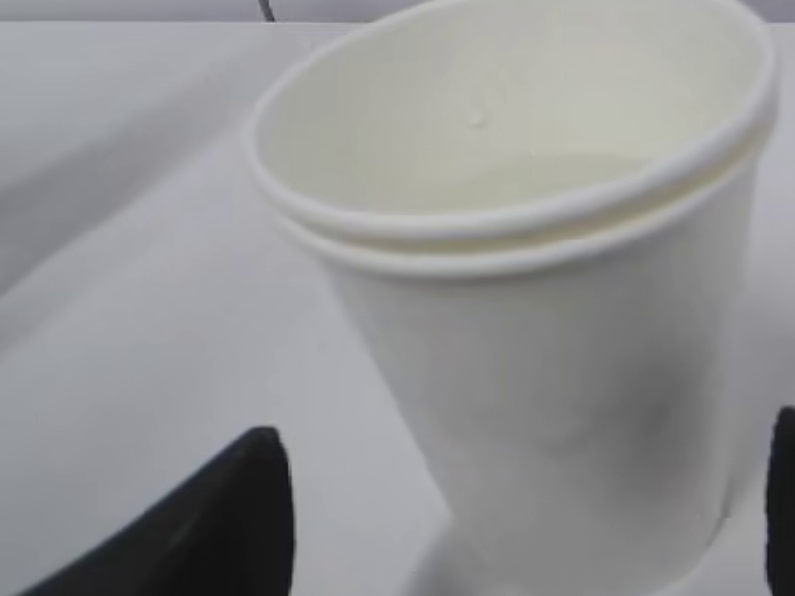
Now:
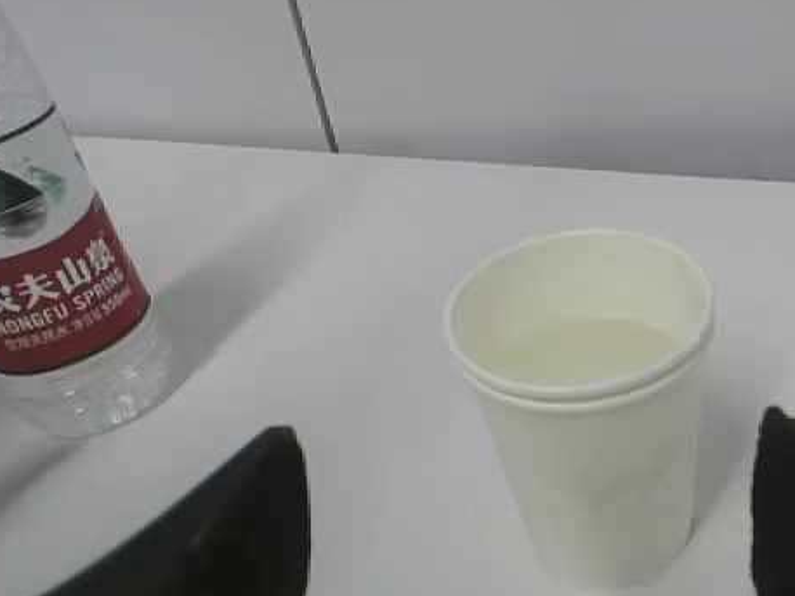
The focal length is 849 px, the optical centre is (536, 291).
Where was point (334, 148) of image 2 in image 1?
[268, 16]
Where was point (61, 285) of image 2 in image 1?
out of view
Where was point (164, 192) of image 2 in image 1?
[54, 68]
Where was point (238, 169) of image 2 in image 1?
[148, 41]
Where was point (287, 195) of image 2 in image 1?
[198, 66]
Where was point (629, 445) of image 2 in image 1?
[590, 340]
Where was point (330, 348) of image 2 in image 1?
[208, 240]
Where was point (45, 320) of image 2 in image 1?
out of view
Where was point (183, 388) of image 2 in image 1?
[0, 294]
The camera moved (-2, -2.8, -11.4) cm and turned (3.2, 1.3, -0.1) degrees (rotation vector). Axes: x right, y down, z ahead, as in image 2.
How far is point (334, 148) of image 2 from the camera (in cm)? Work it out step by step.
In image 1: (268, 16)
Lens distortion: small
Without the rotation = (268, 16) rotated by (-3.2, -1.3, 0.1) degrees = (252, 65)
Shift in y = 65 - 148 = -83 px
Pixels from centre = 65 - 291 = -226 px
Depth = (focal length × move down - pixels from centre × move ahead) / shift = (849 × (-2.8) - (-226) × (-11.4)) / (-83) = (-2377.2 - 2576.4) / (-83) = -4953.6 / (-83) = 59.7 cm
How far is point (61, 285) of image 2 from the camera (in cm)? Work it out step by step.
In image 1: out of view, so can't triangulate
Estimated depth ≈ 33.6 cm
